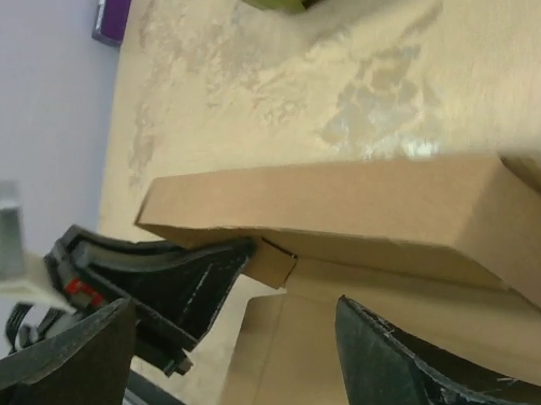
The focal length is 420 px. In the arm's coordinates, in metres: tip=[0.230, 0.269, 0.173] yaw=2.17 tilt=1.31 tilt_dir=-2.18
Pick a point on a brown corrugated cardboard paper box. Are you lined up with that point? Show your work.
Brown corrugated cardboard paper box: at (454, 288)
Going straight down, the gripper lands at: (438, 327)
Error right in the picture ≈ 0.012 m
Error up in the picture ≈ 0.021 m
Picture right, in the arm's axes = (cos(yaw), sin(yaw)) = (cos(2.17), sin(2.17)) = (-0.564, 0.826)
Picture up, in the arm's axes = (-sin(yaw), cos(yaw)) = (-0.826, -0.564)
Move = error right × picture right + error up × picture up = 0.012 × (-0.564, 0.826) + 0.021 × (-0.826, -0.564) = (-0.024, -0.002) m
Goal = tip + move = (0.230, 0.269) + (-0.024, -0.002) = (0.206, 0.267) m
Length of the move = √((-0.024)² + (-0.002)²) = 0.024 m
Lined up (within 0.02 m)? 0.024 ≥ 0.02, so no
